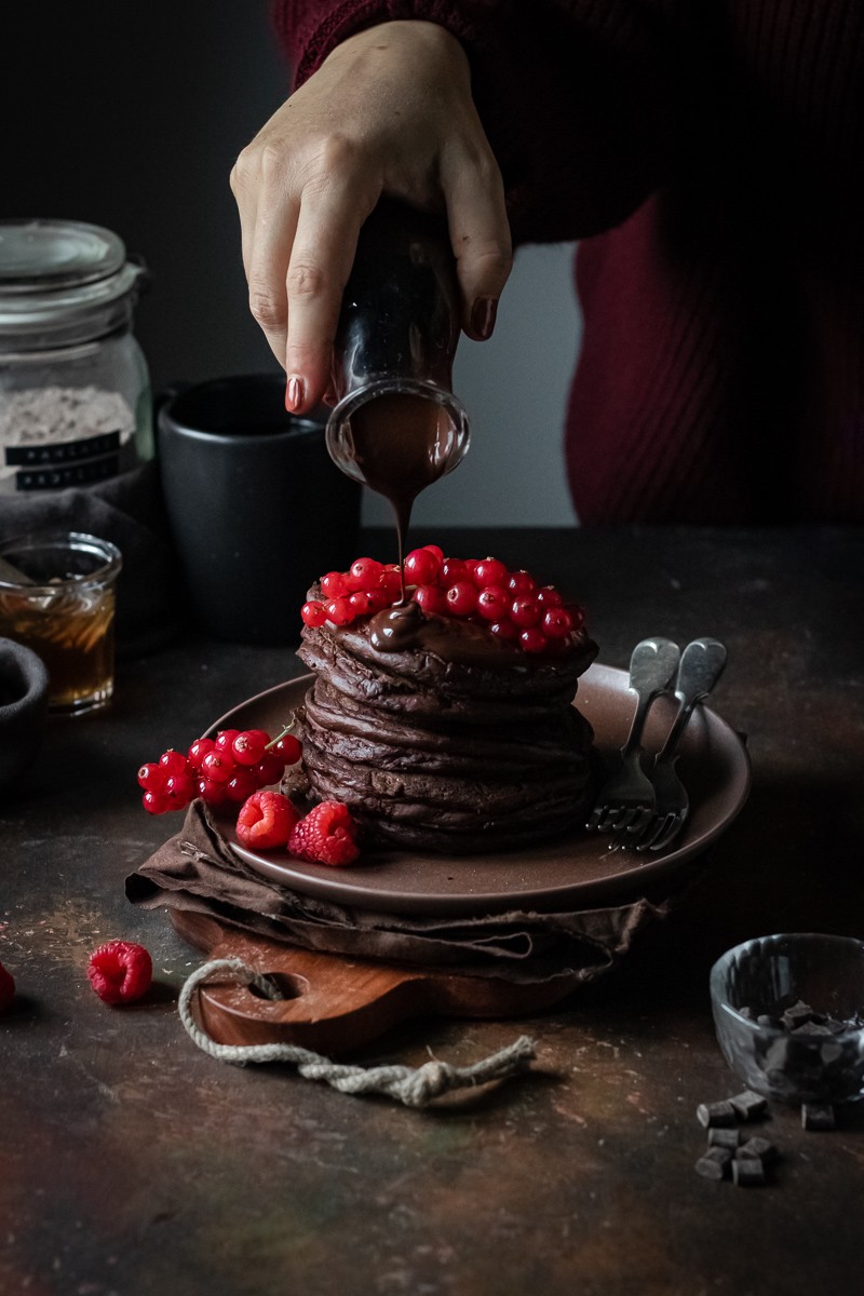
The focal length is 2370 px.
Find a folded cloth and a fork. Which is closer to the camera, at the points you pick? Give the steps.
Folded cloth: pixel (382, 933), depth ≈ 74.5 cm
Fork: pixel (664, 760), depth ≈ 82.3 cm
Compare the depths: 74.5 < 82.3
Closer to the camera: folded cloth
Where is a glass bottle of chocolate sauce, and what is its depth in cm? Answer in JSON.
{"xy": [396, 359], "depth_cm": 74.1}
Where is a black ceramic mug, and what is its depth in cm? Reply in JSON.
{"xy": [253, 504], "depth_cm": 99.8}
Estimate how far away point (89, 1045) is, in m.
0.735
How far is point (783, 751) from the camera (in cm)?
92.6
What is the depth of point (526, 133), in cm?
98.0
